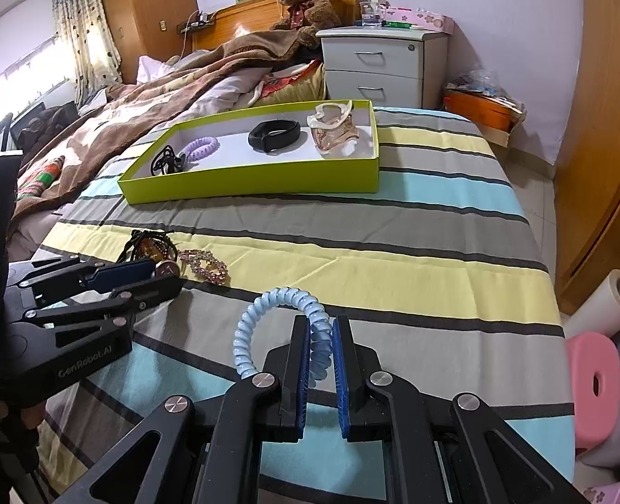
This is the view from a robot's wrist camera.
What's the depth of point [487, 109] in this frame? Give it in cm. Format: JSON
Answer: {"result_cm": 85.9}
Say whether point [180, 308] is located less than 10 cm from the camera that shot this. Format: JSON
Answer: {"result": false}
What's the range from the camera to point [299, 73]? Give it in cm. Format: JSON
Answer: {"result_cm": 96.1}
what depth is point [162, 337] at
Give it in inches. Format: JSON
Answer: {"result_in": 6.5}
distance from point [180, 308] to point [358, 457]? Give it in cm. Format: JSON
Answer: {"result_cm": 14.5}
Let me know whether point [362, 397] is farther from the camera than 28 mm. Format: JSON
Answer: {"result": true}
